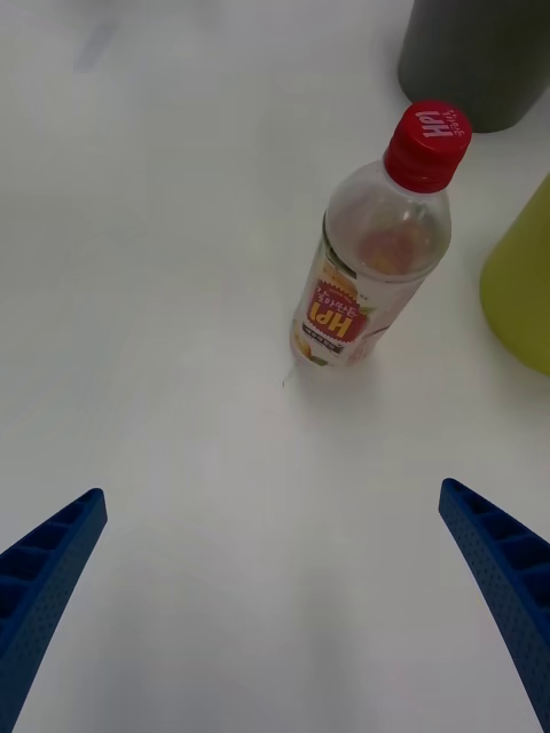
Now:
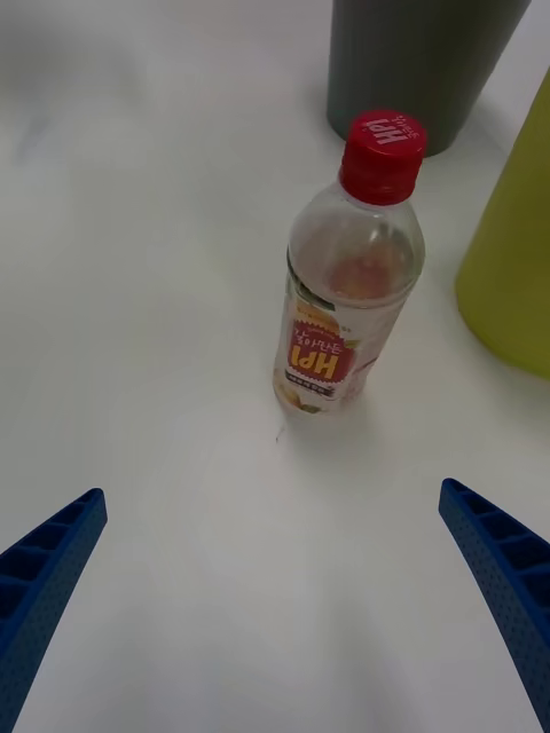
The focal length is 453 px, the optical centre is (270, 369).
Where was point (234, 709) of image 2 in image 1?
[205, 597]
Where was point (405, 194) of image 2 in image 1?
[441, 185]
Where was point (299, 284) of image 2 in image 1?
[329, 248]
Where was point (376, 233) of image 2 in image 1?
[408, 214]
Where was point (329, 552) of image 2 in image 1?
[310, 489]
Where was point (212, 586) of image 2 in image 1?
[203, 497]
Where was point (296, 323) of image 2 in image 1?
[319, 282]
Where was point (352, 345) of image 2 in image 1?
[366, 312]
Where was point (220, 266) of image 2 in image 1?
[261, 210]
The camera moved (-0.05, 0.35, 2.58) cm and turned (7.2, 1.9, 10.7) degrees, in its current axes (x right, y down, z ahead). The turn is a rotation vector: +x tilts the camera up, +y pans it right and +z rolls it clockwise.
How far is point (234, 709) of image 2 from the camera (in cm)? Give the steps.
In image 1: (205, 597)
Lens distortion: too large to triangulate
Depth: about 23.9 cm
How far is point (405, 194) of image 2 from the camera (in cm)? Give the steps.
In image 1: (441, 185)
Lens distortion: small
Without the rotation = (441, 185) rotated by (-7.2, -1.9, -10.7) degrees = (387, 225)
Disparity in y = 225 - 194 = 31 px
Pixels from centre = 225 - 369 = -144 px
Depth = (focal length * move down - pixels from centre * move ahead) / disparity = (453 * 0.35 - (-144) * 2.58) / 31 = (158.55 - (-371.52)) / 31 = 530.07 / 31 = 17.1 cm
